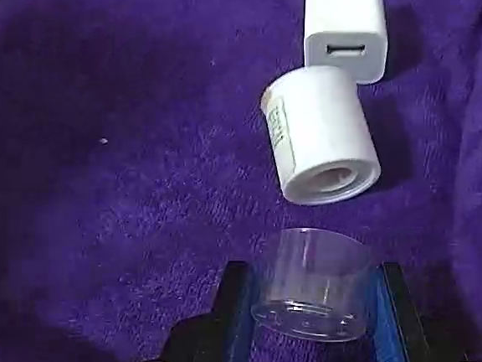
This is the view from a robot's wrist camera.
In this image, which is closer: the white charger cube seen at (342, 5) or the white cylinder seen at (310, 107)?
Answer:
The white cylinder is nearer.
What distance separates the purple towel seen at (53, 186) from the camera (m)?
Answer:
0.163 m, roughly.
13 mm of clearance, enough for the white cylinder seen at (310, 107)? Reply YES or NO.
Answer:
NO
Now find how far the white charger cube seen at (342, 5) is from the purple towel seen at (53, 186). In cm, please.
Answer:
11.7 cm or so.
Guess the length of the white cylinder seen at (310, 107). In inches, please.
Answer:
Approximately 1.6 in.
